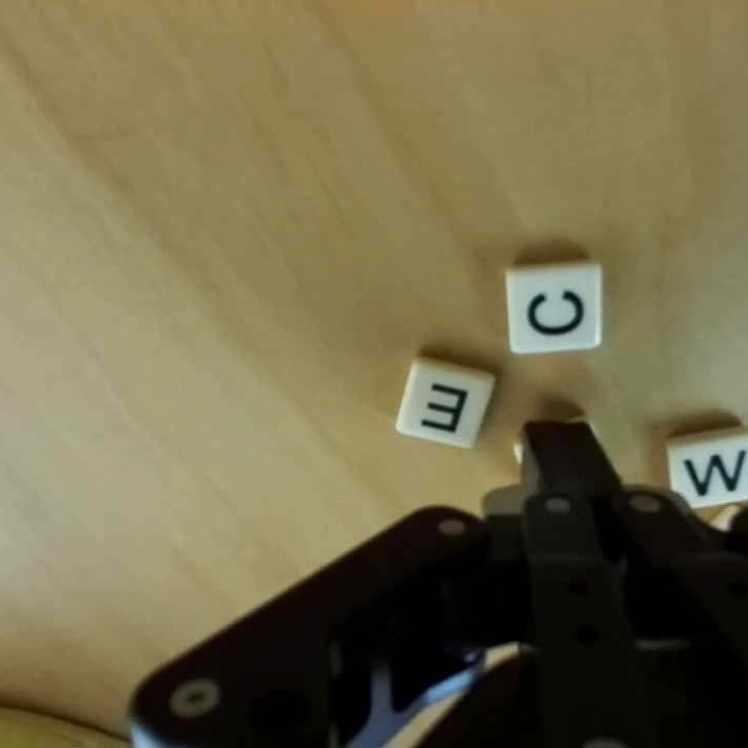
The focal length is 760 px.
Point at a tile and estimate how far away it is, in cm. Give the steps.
Pixel: (556, 292)
Opposite edges: (508, 310), (600, 304)
Size in the image = √((600 − 508)² + (310 − 304)²) = 92 px
Real size ≈ 1.9 cm
Depth = focal length × real size / size in the image = 760 × 1.9 / 92 = 15.7 cm
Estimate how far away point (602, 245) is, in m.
0.15
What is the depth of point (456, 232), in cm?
15.2
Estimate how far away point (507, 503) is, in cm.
15.5
